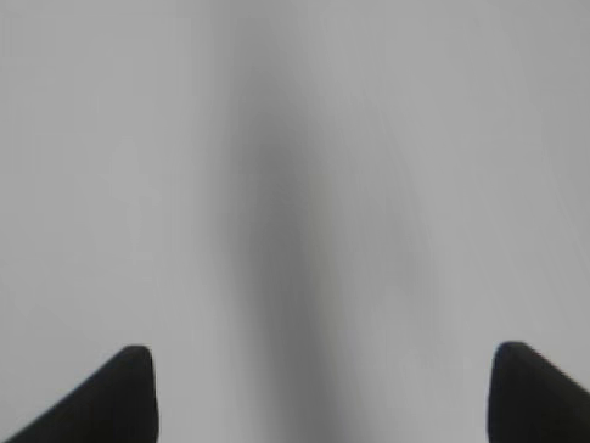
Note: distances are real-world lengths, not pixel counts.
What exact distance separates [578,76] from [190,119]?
23.5 centimetres

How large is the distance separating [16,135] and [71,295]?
121mm

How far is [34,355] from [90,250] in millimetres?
78

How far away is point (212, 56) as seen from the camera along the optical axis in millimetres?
390

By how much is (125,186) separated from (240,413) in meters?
0.162

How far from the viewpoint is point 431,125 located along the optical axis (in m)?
0.351

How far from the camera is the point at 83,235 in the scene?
0.401 metres

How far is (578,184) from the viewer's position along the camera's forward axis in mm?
326

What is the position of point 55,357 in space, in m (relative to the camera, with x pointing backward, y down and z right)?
(-0.395, 0.088, -0.155)

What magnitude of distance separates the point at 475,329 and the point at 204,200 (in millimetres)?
180

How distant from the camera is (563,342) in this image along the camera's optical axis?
31.9 centimetres

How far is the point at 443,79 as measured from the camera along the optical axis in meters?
0.353

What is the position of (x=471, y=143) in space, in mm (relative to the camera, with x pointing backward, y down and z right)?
(-344, -46, 102)

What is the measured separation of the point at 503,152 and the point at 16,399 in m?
0.343

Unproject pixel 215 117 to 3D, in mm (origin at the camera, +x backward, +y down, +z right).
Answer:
(-385, -67, -51)

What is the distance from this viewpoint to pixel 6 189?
0.420 m

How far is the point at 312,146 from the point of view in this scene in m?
0.367

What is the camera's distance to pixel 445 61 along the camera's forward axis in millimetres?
354
